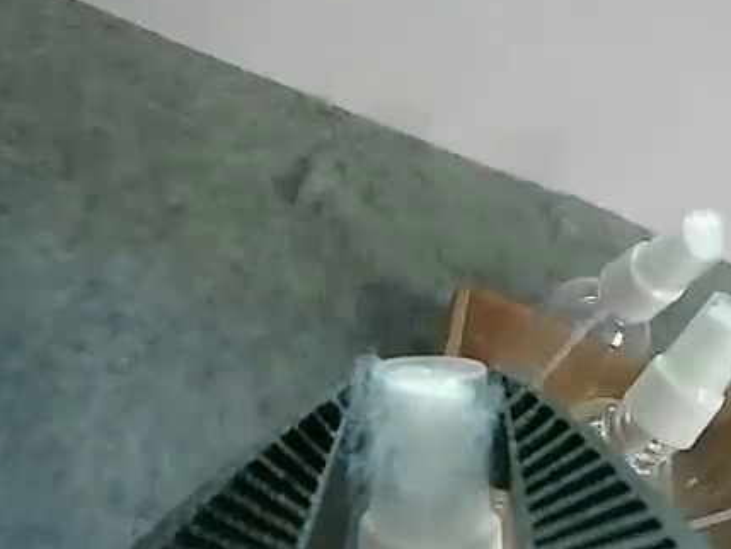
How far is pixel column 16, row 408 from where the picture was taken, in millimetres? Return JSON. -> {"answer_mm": 272}
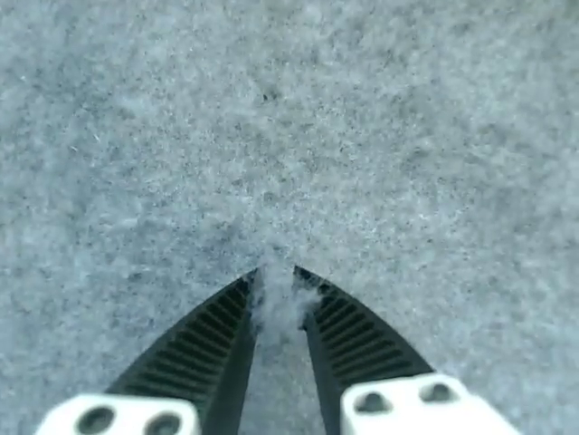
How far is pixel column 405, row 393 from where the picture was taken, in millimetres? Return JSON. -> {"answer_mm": 77}
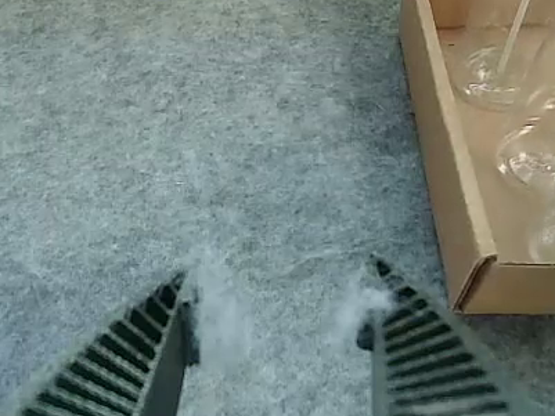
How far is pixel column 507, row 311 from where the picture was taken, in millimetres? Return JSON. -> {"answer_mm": 224}
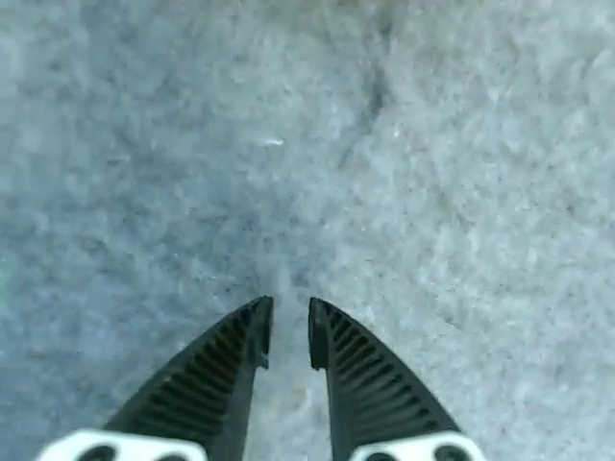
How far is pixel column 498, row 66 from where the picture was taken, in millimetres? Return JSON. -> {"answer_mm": 148}
